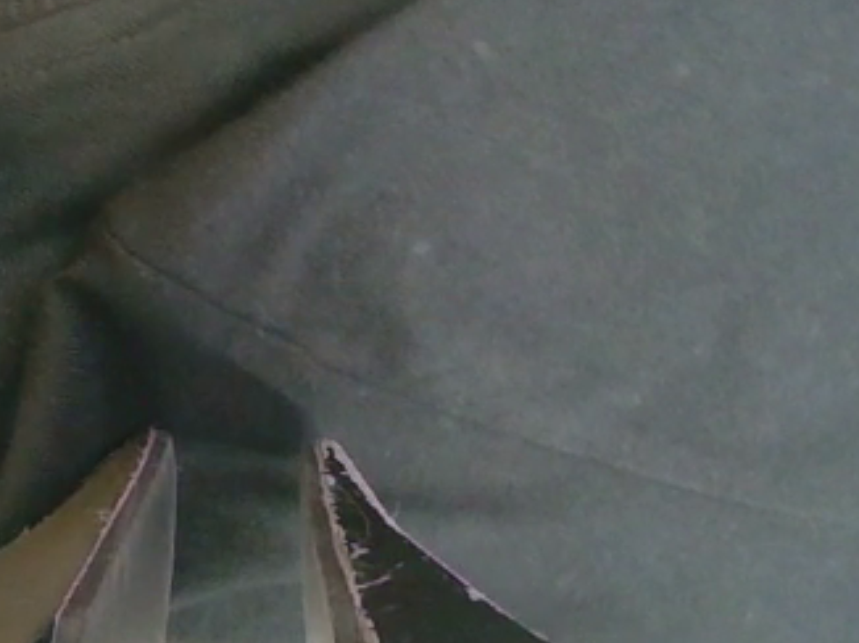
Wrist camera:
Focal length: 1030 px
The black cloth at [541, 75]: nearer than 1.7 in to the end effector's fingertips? no
